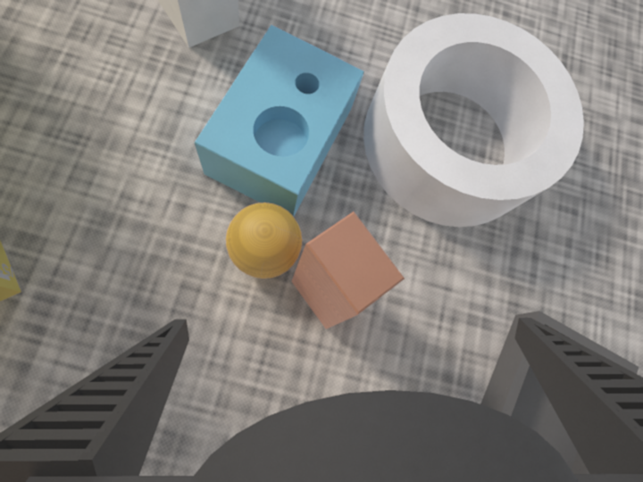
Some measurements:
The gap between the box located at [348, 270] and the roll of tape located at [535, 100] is 5.8 cm.
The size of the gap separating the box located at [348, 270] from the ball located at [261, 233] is 0.4 cm.
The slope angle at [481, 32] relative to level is 0°.
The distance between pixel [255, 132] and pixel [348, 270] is 11.3 cm.
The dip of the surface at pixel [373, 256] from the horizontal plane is 0°.
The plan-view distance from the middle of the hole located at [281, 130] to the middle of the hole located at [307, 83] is 3.2 cm.
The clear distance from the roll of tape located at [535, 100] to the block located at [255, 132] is 1.1 cm.
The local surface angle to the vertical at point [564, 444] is 90°.
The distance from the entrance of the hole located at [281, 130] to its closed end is 1.3 cm.
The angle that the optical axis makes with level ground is 73°.
